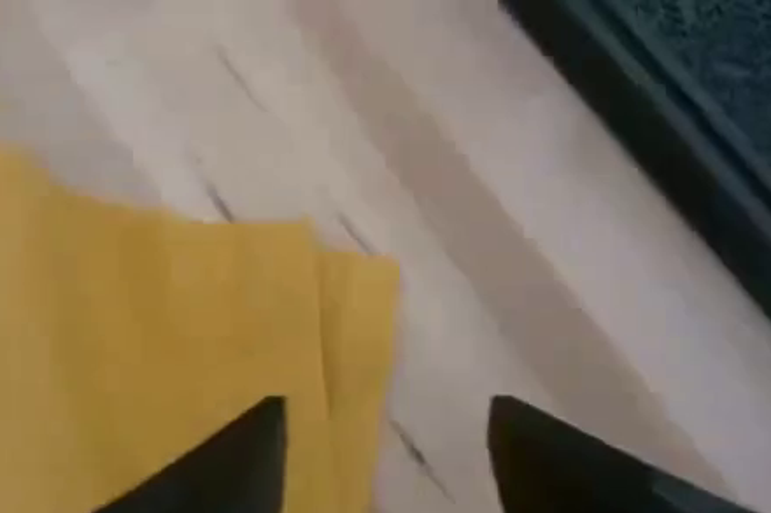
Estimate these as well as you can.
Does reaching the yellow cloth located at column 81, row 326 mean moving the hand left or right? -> left
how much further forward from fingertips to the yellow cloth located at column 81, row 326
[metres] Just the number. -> 0.051
